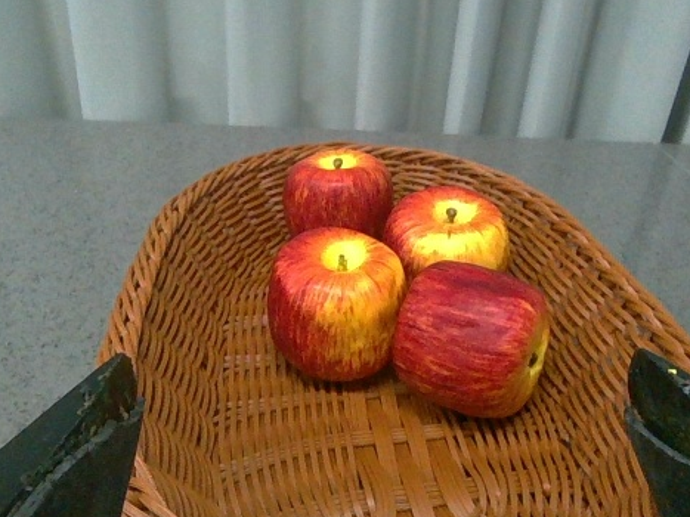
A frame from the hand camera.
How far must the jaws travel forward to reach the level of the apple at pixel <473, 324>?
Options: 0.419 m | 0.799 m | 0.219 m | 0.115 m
0.115 m
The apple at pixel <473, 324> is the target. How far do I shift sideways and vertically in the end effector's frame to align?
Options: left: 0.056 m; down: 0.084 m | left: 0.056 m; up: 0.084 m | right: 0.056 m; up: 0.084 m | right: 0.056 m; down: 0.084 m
right: 0.056 m; down: 0.084 m
